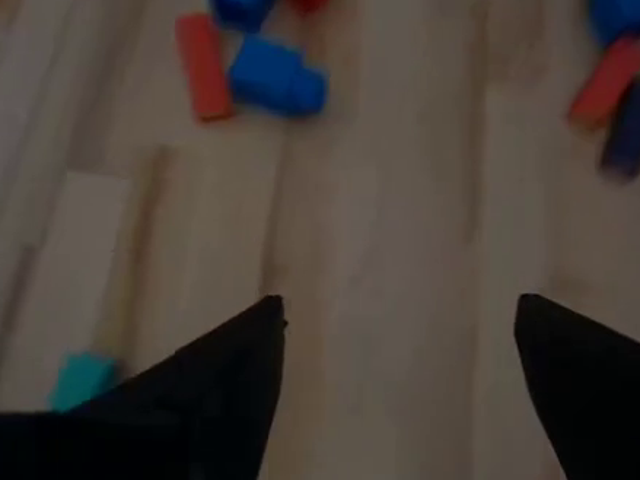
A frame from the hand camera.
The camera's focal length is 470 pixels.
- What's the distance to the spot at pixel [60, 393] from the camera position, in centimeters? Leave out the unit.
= 27.1
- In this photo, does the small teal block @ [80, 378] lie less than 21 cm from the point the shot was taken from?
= no
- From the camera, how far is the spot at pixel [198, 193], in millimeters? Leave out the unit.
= 316
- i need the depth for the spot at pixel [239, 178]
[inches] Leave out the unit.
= 12.5
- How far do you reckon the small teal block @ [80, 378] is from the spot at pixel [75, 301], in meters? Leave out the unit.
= 0.050
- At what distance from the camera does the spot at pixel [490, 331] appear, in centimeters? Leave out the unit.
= 29.2
